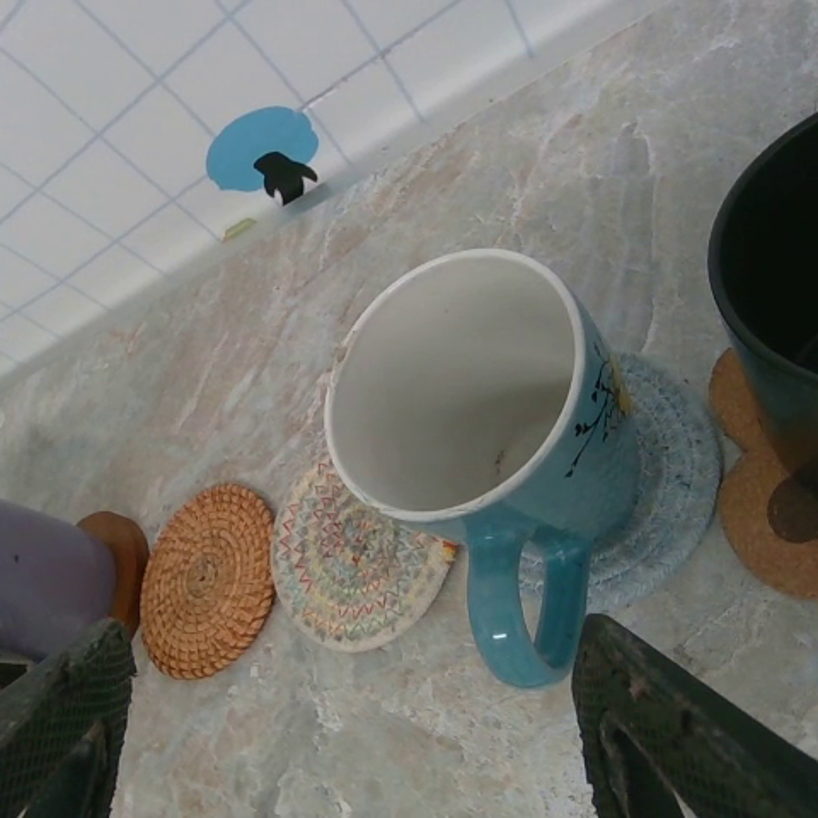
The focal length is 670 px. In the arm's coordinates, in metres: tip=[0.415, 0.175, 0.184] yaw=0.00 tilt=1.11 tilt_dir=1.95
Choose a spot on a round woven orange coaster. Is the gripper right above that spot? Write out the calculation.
Round woven orange coaster: pixel (208, 580)
Where the gripper would land: (673, 730)
Error right in the image ≈ -0.220 m
Error up in the image ≈ 0.086 m
Image right, in the arm's axes = (cos(yaw), sin(yaw)) = (cos(0.00), sin(0.00)) = (1.000, 0.000)
Image up, in the arm's axes = (-sin(yaw), cos(yaw)) = (0.000, 1.000)
Move = error right * image right + error up * image up = -0.220 * (1.000, 0.000) + 0.086 * (0.000, 1.000) = (-0.220, 0.086) m
New position = tip + move = (0.415, 0.175) + (-0.220, 0.086) = (0.195, 0.261) m
Length of the move = sqrt((-0.220)^2 + 0.086^2) = 0.236 m
Lined up (within 0.02 m)? 0.236 >= 0.02, so no
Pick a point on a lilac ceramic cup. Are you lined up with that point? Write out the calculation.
Lilac ceramic cup: pixel (9, 571)
Where the gripper would land: (673, 730)
Error right in the image ≈ -0.287 m
Error up in the image ≈ 0.084 m
Image right, in the arm's axes = (cos(yaw), sin(yaw)) = (cos(0.00), sin(0.00)) = (1.000, 0.000)
Image up, in the arm's axes = (-sin(yaw), cos(yaw)) = (0.000, 1.000)
Move = error right * image right + error up * image up = -0.287 * (1.000, 0.000) + 0.084 * (0.000, 1.000) = (-0.287, 0.084) m
New position = tip + move = (0.415, 0.175) + (-0.287, 0.084) = (0.128, 0.259) m
Length of the move = sqrt((-0.287)^2 + 0.084^2) = 0.299 m
Lined up (within 0.02 m)? 0.299 >= 0.02, so no
